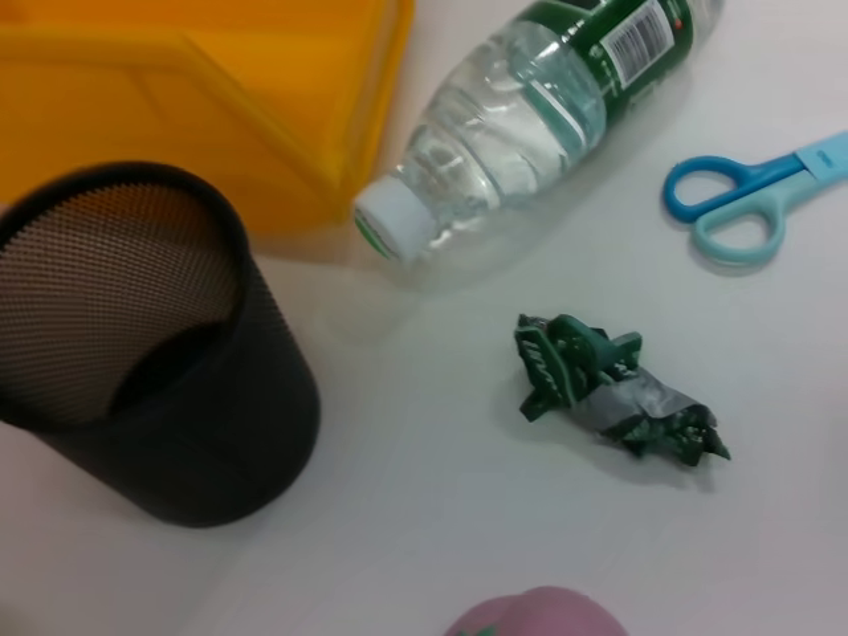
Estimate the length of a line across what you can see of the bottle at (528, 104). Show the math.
Physical size ~ 6.1 cm
Edge pixels: (475, 49), (582, 159)
Size in the image = sqrt((582 - 475)**2 + (159 - 49)**2) = 153 px
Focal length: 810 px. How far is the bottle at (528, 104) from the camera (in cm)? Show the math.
Depth = focal length * physical size / size in the image = 810 * 6.1 / 153 = 32.3 cm
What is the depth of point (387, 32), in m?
0.343
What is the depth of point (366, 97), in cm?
32.3
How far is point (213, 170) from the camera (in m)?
0.302
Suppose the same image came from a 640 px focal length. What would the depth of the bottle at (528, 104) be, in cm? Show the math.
Depth = focal length * physical size / size in the image = 640 * 6.1 / 153 = 25.5 cm
